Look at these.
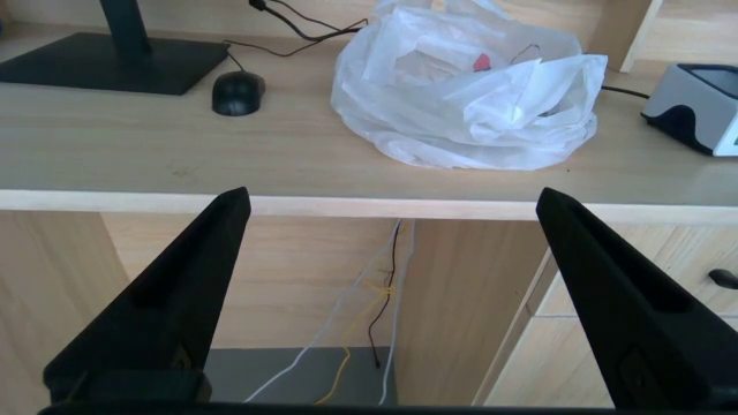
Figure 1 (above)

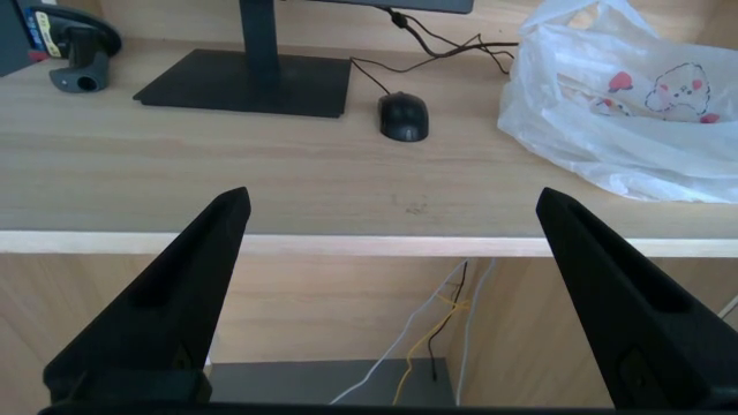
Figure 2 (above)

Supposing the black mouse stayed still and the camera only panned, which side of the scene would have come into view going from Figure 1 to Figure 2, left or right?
Left
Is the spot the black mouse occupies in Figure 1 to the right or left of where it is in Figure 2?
Left
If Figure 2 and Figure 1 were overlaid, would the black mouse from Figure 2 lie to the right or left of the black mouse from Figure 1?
Right
